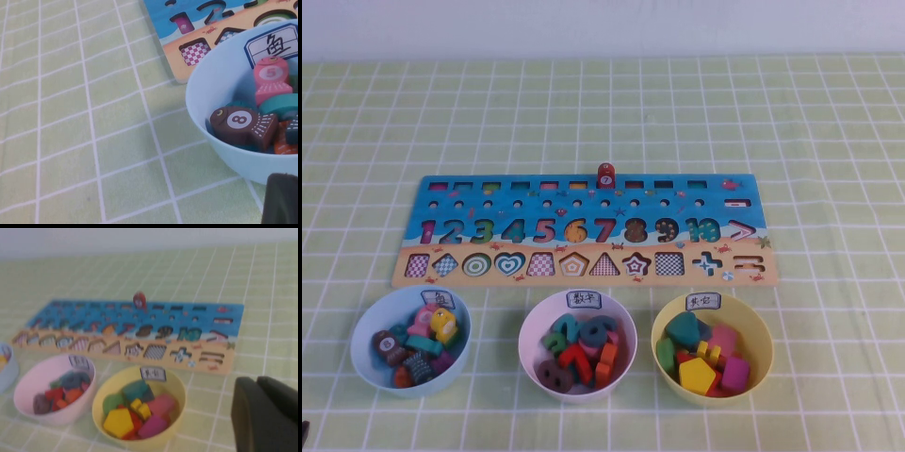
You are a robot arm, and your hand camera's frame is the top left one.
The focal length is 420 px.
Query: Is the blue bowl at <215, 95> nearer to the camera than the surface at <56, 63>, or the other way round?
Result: The blue bowl at <215, 95>
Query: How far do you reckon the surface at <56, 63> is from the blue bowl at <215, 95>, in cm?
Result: Approximately 24.2 centimetres
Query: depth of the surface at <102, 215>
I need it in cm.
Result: Approximately 31.9 centimetres
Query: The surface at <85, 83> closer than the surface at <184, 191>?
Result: No
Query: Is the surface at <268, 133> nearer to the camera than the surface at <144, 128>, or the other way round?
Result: The surface at <268, 133>
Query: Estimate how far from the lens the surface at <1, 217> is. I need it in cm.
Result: Approximately 35.3 centimetres
